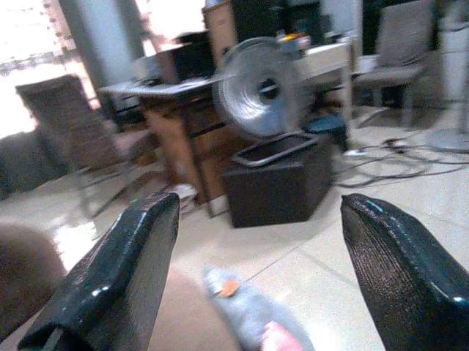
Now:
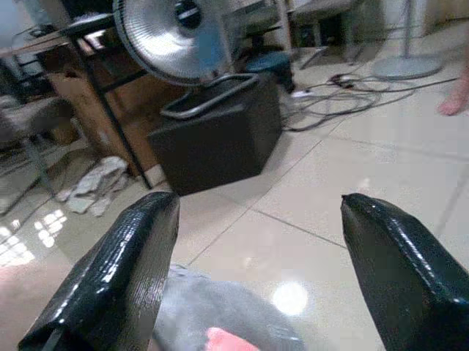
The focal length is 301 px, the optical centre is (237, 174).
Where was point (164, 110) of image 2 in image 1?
[235, 156]
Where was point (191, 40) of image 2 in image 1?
[267, 107]
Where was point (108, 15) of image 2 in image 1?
[208, 83]
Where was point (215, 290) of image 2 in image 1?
[267, 305]
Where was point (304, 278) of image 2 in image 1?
[335, 316]
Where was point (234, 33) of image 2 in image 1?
[303, 104]
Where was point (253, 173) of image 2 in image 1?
[303, 219]
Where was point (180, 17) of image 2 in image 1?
[262, 89]
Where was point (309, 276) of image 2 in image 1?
[339, 316]
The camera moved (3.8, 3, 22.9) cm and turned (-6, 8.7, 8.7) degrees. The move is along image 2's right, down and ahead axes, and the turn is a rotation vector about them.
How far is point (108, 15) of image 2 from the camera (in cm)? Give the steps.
In image 1: (208, 83)
Lens distortion: small
Without the rotation = (208, 83) rotated by (6, -8.7, -8.7) degrees = (142, 53)
Shift in y = 53 − 15 = 38 px
Pixels from centre = 53 − 174 = -121 px
Depth = (focal length × move down − pixels from centre × move ahead) / shift = (301 × 3 − (-121) × 22.9) / 38 = (903 − (-2770.9)) / 38 = 3673.9 / 38 = 96.7 cm
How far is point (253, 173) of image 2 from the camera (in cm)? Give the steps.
In image 1: (303, 219)
Lens distortion: small
Without the rotation = (303, 219) rotated by (6, -8.7, -8.7) degrees = (260, 180)
Shift in x = 260 − 253 = 7 px, too small to triangulate
Estimated depth ≈ 115.8 cm
